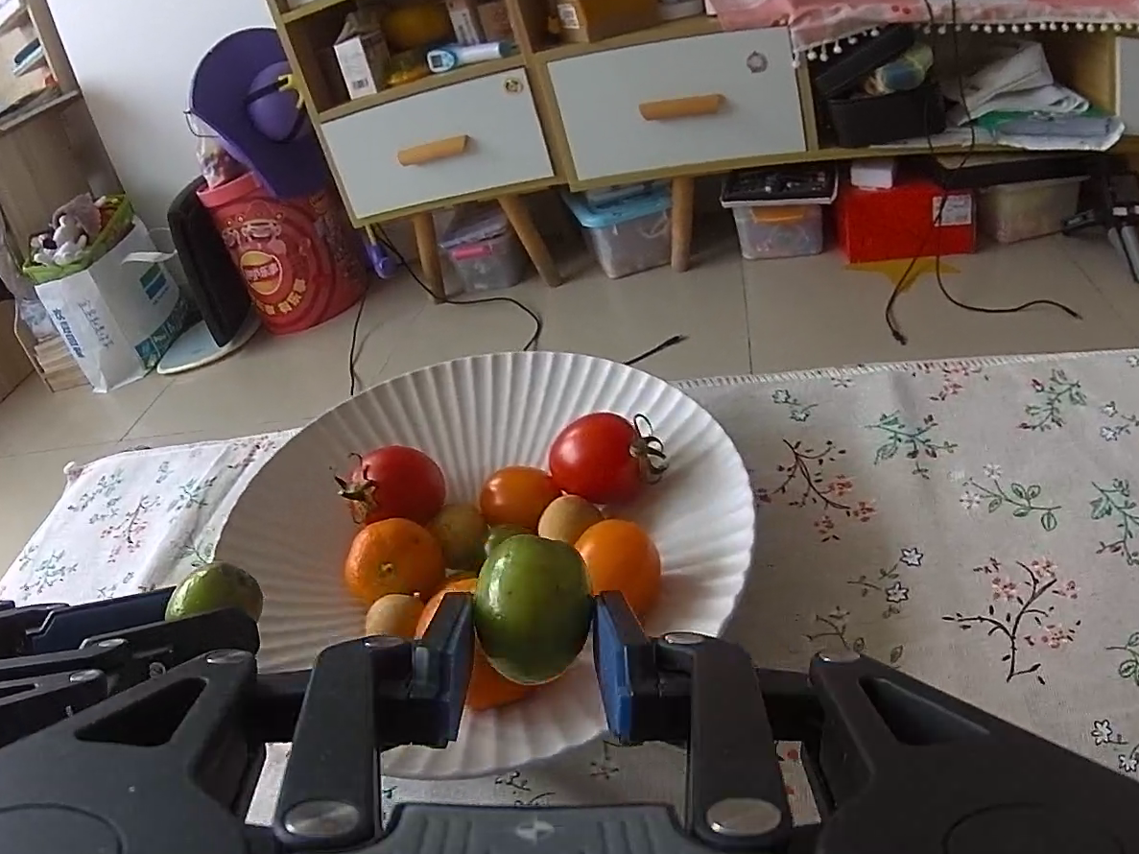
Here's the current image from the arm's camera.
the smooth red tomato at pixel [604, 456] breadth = 0.04 m
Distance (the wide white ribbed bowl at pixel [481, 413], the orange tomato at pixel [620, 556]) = 0.13 m
